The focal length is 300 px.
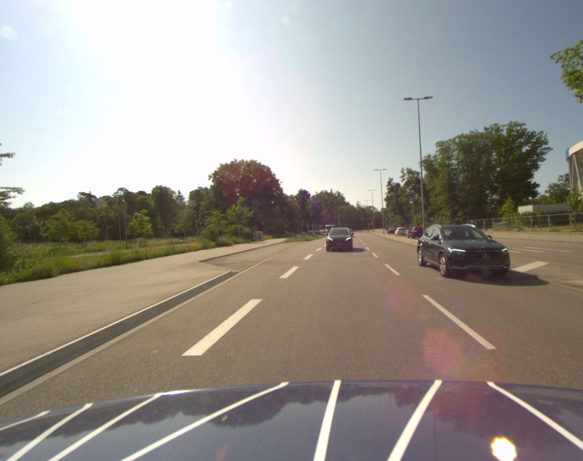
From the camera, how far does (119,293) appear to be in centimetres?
893

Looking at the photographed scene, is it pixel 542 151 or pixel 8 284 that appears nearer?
pixel 8 284

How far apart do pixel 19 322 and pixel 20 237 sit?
9850mm

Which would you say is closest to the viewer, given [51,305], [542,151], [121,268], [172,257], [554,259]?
[51,305]

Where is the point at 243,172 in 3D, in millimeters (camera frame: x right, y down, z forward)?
(-11398, -14803, 78963)

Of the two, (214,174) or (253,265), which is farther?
(214,174)

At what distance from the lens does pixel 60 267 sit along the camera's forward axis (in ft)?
47.4

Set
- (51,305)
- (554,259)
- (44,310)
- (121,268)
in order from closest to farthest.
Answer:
(44,310), (51,305), (554,259), (121,268)

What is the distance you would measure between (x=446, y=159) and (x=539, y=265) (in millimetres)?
66510

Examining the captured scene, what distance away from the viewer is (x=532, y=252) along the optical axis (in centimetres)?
1554

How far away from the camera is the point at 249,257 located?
19.2 meters

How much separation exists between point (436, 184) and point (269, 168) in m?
44.8

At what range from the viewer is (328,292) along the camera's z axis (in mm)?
7752

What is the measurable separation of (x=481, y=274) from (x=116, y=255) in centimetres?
1783

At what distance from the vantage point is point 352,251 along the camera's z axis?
2033 centimetres

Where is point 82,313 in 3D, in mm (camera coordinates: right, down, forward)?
(-4126, 1682, 6808)

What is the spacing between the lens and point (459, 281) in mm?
8185

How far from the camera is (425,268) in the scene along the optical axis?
11130mm

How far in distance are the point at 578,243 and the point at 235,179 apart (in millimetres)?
66731

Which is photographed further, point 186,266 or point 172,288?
point 186,266

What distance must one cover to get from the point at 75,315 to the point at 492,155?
78.6 metres

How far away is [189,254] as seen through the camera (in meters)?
24.4

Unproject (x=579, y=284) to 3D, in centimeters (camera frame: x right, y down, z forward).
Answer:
(766, 144, 678)
